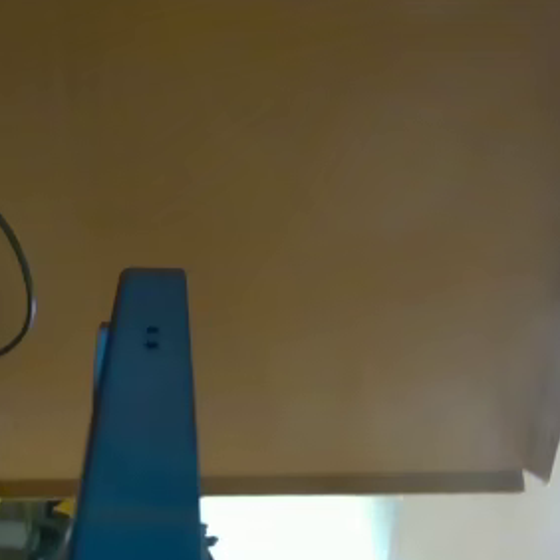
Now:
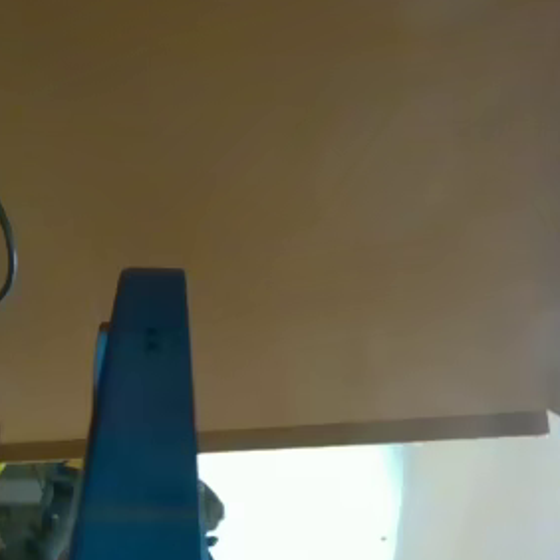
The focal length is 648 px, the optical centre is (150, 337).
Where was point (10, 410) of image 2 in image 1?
[6, 448]
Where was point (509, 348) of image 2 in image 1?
[486, 408]
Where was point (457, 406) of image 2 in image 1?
[437, 461]
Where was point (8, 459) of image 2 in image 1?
[2, 495]
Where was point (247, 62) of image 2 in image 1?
[246, 134]
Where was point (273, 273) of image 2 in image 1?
[264, 327]
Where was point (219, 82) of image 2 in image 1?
[220, 151]
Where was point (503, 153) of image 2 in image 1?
[479, 226]
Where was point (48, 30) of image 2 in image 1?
[67, 98]
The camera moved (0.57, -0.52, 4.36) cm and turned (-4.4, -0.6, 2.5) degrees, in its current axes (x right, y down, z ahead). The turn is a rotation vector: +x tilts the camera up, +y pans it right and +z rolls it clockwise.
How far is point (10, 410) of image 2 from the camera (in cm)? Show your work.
In image 1: (6, 448)
Lens distortion: small
With the camera's turn undone = (6, 448) rotated by (4.4, 0.6, -2.5) degrees = (18, 403)
Parallax in x = 18 − 10 = 8 px, too small to triangulate
Depth ≈ 93.7 cm
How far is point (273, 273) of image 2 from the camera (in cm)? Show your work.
In image 1: (264, 327)
Lens distortion: small
With the camera's turn undone = (264, 327) rotated by (4.4, 0.6, -2.5) degrees = (270, 272)
Parallax in x = 270 − 273 = -3 px, too small to triangulate
Depth ≈ 79.4 cm
